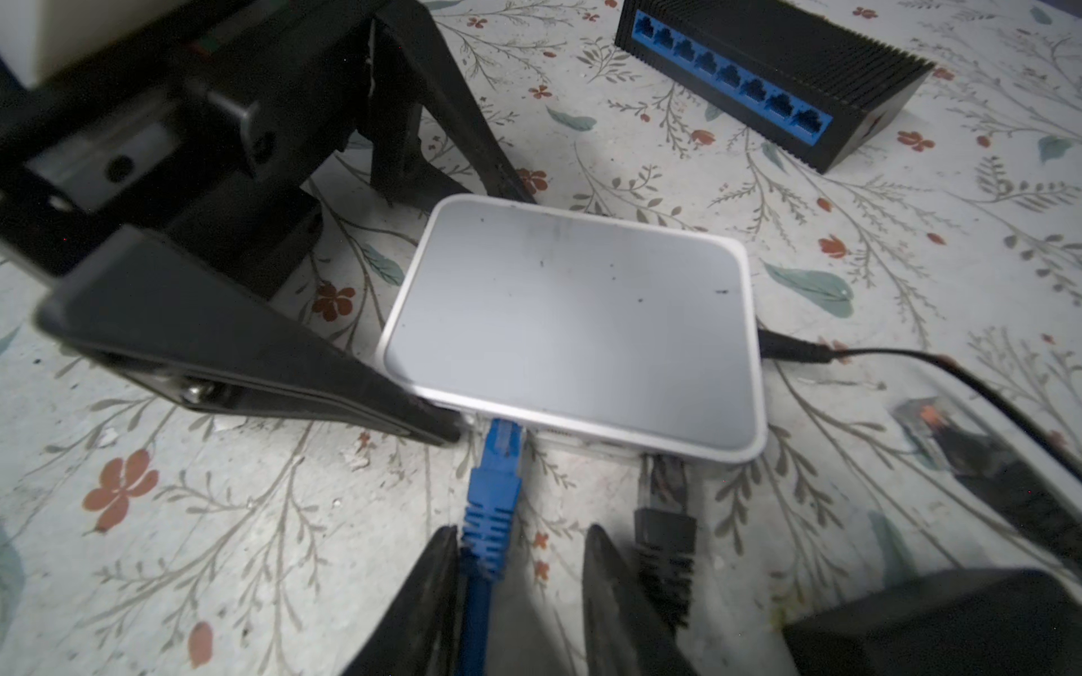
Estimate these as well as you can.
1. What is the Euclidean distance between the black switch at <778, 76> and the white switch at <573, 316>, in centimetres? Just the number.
16.2
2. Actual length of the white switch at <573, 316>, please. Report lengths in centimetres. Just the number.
10.4
